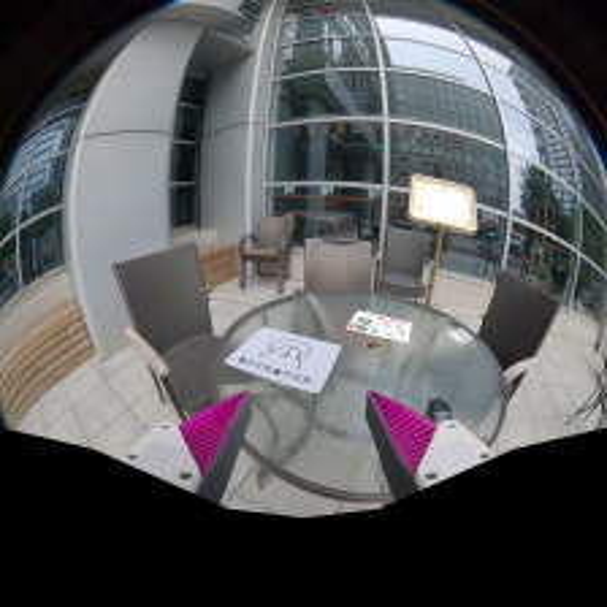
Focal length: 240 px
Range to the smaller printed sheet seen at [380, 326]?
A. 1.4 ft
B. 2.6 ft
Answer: B.
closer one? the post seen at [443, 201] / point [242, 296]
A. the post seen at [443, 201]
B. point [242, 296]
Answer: A.
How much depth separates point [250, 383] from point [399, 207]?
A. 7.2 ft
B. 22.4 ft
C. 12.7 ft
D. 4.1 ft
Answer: A.
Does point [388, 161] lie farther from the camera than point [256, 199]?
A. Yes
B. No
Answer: B.
